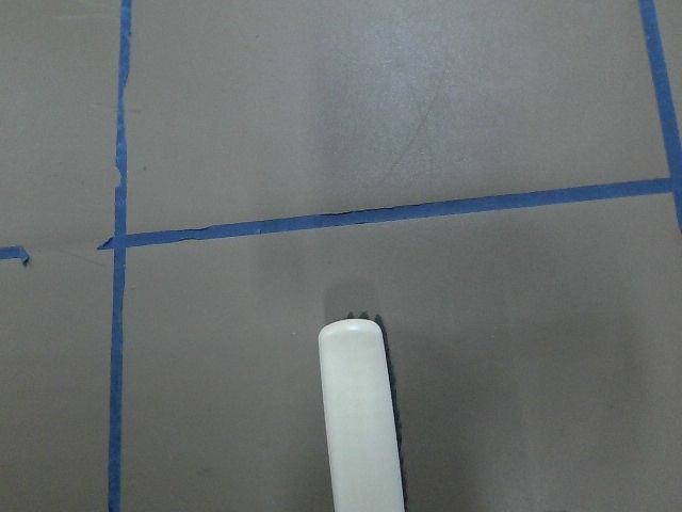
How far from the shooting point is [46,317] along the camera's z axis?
0.39 meters

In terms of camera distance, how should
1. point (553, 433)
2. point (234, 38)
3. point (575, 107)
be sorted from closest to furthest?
point (553, 433), point (575, 107), point (234, 38)

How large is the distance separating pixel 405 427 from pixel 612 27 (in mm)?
314

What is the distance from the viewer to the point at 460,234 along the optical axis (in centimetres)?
34.2

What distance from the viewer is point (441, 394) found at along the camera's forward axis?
329mm

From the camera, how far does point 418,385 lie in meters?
0.33

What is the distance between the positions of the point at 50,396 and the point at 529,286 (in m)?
0.36

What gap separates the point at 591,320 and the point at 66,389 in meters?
0.38

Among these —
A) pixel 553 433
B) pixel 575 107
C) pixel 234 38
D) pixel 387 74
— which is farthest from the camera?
pixel 234 38

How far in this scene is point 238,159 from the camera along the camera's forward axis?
379 mm

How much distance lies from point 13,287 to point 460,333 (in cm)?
35.2

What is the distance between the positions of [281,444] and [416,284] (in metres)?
0.14

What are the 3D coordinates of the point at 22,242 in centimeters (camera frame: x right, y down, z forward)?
(-26.1, -1.0, 40.1)

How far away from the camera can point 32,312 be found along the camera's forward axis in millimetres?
390

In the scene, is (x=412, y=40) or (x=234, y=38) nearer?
(x=412, y=40)

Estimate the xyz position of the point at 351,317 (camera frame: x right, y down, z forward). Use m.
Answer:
(0.006, 0.044, 0.346)

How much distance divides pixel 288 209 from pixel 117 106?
174 mm

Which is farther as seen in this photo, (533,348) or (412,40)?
(412,40)

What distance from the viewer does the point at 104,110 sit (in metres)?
0.41

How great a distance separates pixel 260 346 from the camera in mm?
355

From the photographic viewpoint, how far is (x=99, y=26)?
0.42 meters

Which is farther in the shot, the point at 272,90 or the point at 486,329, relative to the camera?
the point at 272,90

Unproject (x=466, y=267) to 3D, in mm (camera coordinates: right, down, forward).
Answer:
(85, 9, 338)
